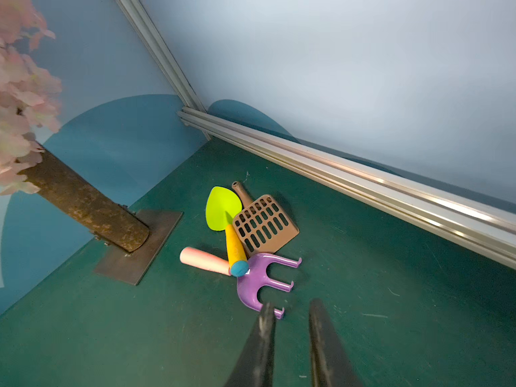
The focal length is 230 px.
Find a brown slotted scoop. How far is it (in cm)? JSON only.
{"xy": [264, 225], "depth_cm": 37.1}
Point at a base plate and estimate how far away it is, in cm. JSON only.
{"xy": [125, 267], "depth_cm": 43.6}
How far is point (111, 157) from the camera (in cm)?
54.8
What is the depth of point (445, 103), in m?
0.209
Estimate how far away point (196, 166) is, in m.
0.606
